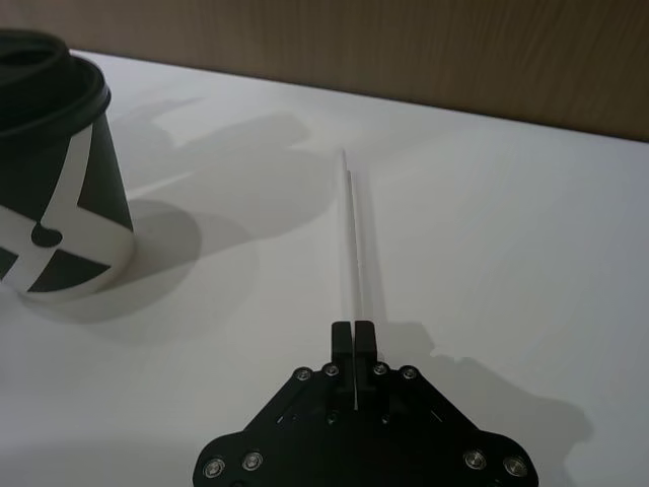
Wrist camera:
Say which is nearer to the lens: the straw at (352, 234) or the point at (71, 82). Closer: the point at (71, 82)
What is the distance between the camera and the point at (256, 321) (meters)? 0.196 m, roughly.
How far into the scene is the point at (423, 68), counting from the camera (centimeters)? The camera is 34.5 cm from the point at (423, 68).
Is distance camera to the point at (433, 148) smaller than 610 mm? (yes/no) yes
